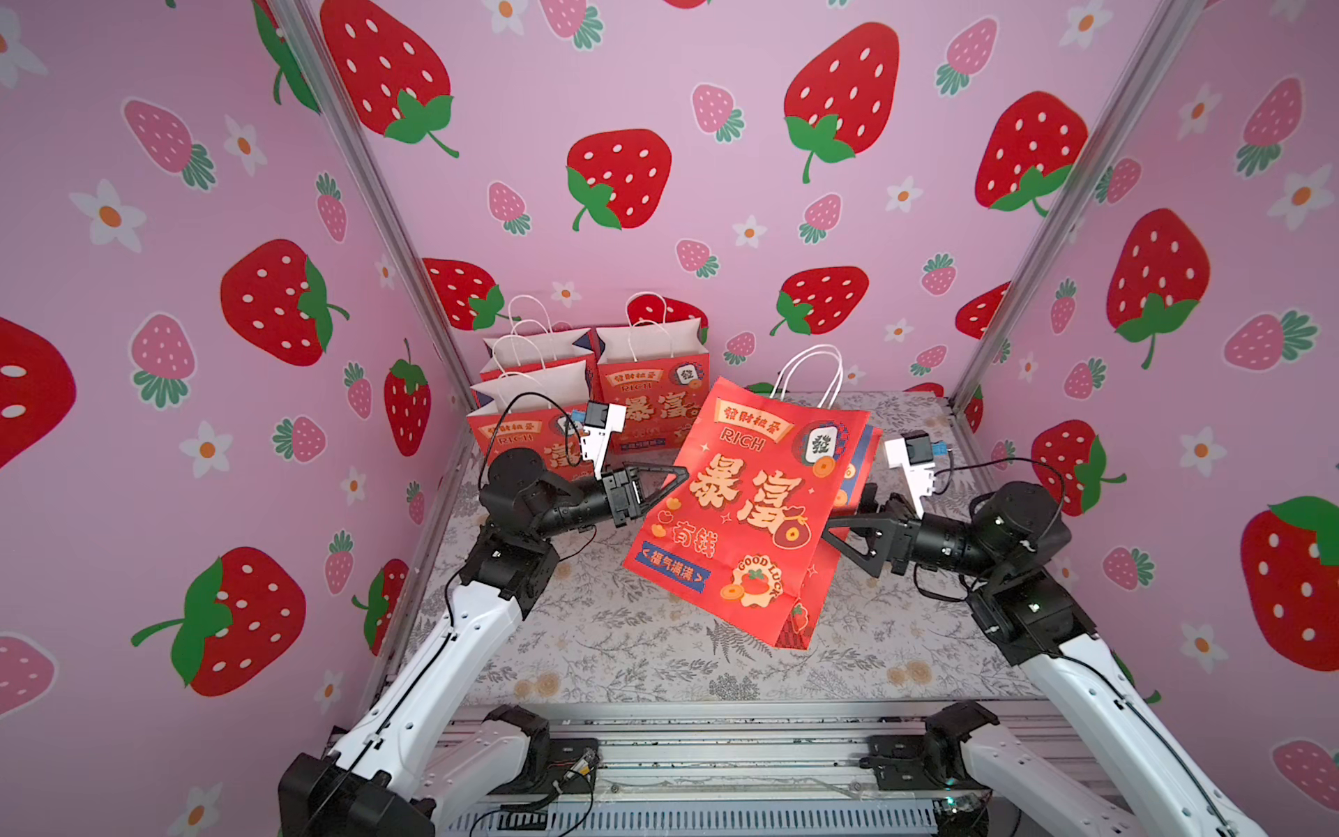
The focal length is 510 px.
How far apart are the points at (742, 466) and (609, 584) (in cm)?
45.3
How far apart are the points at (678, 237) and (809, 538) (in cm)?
68.6
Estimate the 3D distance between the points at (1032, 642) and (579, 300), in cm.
95.1
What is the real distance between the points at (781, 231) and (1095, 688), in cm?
82.5
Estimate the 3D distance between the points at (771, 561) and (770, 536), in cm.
2.9
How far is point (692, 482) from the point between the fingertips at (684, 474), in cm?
1.3
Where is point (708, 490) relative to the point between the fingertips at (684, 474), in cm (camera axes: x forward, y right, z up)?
-1.6, 3.0, -1.9
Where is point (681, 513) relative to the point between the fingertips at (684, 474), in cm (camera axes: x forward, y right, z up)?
-1.7, -0.4, -4.6
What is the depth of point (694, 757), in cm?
76.3
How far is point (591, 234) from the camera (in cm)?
95.7
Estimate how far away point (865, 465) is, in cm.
58.9
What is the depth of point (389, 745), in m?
0.408
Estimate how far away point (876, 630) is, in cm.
88.7
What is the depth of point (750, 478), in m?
0.600
